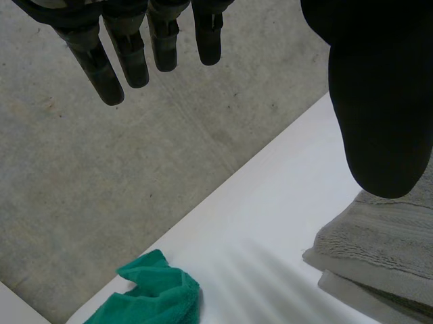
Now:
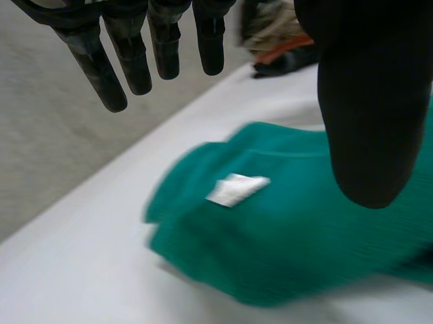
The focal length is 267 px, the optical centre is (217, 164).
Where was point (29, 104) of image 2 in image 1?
[177, 114]
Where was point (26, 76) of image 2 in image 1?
[174, 89]
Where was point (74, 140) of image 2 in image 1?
[213, 145]
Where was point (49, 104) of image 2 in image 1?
[192, 112]
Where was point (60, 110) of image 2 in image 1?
[201, 117]
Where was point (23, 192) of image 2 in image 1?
[174, 194]
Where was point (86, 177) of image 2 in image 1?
[223, 180]
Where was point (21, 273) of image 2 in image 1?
[192, 267]
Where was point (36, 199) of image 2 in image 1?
[183, 200]
